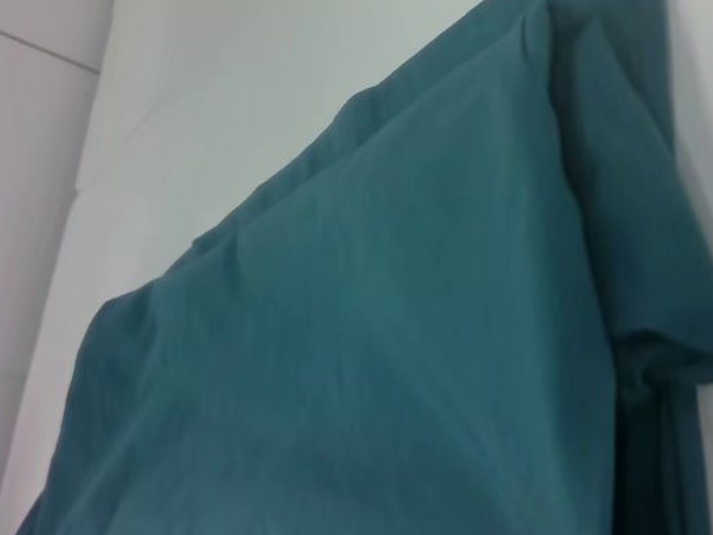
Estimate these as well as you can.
the surface at (170, 102) z distance from camera (centimetres): 74
the shirt near (393, 378) z-depth (centimetres): 31
further back: the surface at (34, 179) or the surface at (690, 201): surface at (34, 179)
the surface at (410, 185) depth estimate (centimetres): 33
distance to the surface at (285, 451) minus distance to the surface at (576, 513) (centimetres): 14
the surface at (380, 276) depth (from camera) (centimetres): 33
